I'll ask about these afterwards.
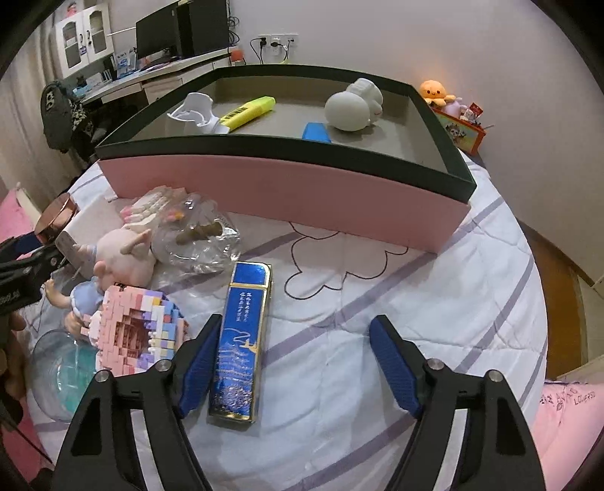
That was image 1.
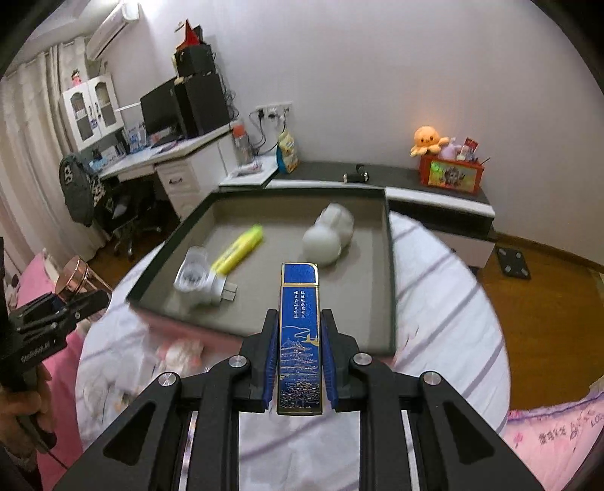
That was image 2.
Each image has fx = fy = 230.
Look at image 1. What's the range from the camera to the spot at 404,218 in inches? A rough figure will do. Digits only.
5
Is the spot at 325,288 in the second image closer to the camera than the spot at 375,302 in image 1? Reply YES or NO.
NO.
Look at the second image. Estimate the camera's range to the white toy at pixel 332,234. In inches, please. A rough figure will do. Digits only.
10
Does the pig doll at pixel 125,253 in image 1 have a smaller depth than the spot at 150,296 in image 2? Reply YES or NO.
YES.
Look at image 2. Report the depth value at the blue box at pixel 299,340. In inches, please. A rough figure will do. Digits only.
4
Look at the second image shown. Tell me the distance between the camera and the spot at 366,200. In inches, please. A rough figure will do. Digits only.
12
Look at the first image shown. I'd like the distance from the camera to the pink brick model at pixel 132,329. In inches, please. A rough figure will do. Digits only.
3
